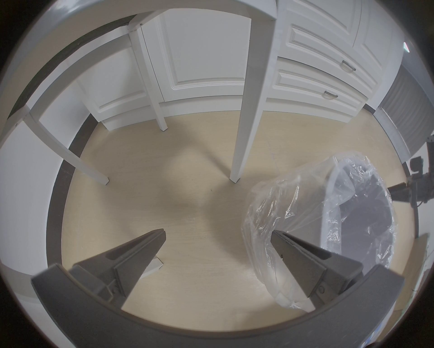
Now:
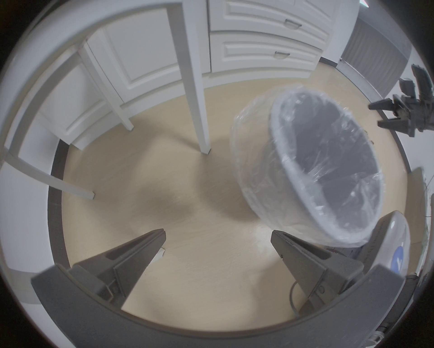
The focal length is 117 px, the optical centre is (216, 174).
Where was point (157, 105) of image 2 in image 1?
[197, 113]
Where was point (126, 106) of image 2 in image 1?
[166, 105]
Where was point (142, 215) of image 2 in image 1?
[150, 222]
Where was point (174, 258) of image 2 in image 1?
[169, 275]
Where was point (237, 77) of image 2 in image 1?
[282, 108]
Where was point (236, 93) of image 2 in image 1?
[277, 124]
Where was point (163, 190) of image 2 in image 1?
[180, 205]
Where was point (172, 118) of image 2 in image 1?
[209, 132]
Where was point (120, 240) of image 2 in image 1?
[120, 236]
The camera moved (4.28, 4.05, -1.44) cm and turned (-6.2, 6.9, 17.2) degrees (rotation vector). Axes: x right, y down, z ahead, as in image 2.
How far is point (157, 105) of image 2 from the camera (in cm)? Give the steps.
Match in image 1: (197, 113)
Lens distortion: too large to triangulate
Depth ≈ 47.2 cm
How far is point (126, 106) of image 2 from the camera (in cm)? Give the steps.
Match in image 1: (166, 105)
Lens distortion: too large to triangulate
Depth ≈ 39.6 cm
